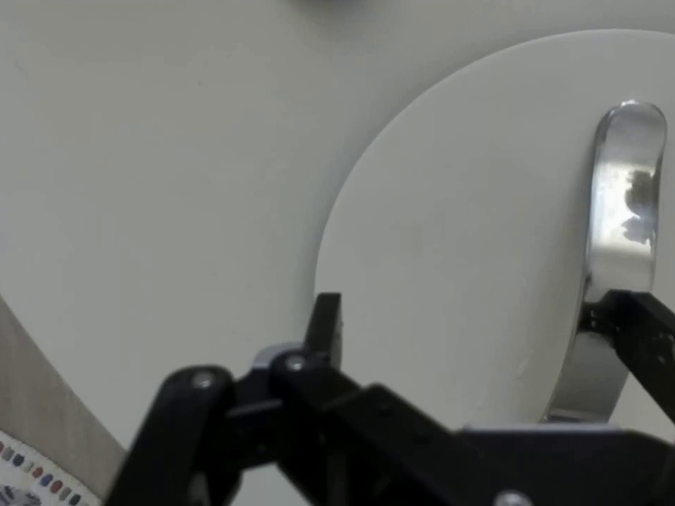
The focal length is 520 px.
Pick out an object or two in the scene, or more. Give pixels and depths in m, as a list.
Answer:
- white lid (519, 225): 0.190 m

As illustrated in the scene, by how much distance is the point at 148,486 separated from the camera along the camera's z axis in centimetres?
8.3

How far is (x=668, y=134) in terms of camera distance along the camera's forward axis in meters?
0.17

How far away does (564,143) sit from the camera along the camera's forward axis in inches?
7.00

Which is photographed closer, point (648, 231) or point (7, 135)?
point (648, 231)

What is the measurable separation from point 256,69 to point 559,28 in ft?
0.36

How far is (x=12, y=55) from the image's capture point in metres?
0.21

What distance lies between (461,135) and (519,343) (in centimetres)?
8.7

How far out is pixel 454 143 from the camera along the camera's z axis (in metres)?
0.18

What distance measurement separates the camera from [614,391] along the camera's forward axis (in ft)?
0.56

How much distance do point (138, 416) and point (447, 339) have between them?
152 millimetres

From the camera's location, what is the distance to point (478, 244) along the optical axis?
195 mm

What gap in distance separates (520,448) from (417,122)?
0.413ft

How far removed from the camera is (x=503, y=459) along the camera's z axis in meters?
0.08

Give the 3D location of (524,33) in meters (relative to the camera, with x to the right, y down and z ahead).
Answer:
(0.066, -0.078, 0.178)

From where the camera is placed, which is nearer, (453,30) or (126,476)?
(126,476)

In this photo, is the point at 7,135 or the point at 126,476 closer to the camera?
the point at 126,476

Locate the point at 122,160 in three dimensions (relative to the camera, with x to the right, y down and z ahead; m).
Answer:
(-0.085, -0.037, 0.215)
